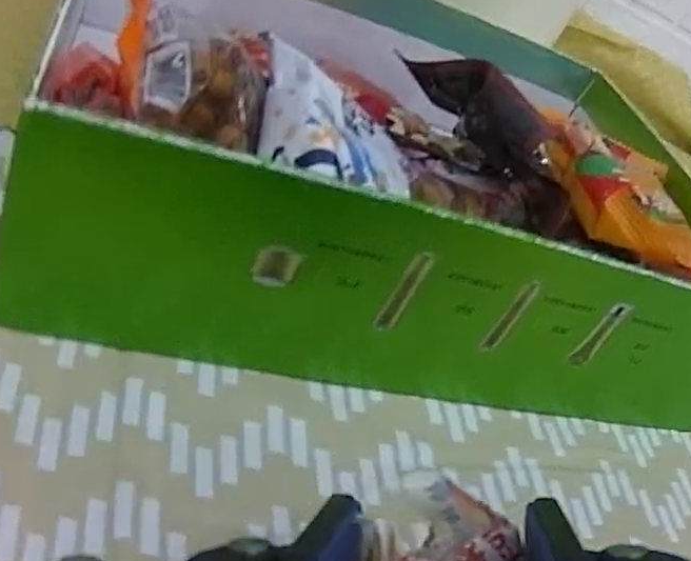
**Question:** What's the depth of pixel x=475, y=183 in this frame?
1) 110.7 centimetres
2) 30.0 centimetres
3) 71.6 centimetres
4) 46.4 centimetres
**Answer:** 2

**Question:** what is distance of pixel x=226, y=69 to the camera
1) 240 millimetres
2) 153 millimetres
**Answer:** 1

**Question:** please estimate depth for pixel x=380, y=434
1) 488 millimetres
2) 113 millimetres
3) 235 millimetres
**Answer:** 3

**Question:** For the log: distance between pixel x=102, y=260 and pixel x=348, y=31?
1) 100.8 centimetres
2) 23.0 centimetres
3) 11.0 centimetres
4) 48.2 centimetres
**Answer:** 2

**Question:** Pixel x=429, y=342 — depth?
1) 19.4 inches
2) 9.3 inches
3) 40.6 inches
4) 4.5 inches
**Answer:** 2

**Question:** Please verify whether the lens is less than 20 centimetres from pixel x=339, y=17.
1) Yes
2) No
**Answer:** 2

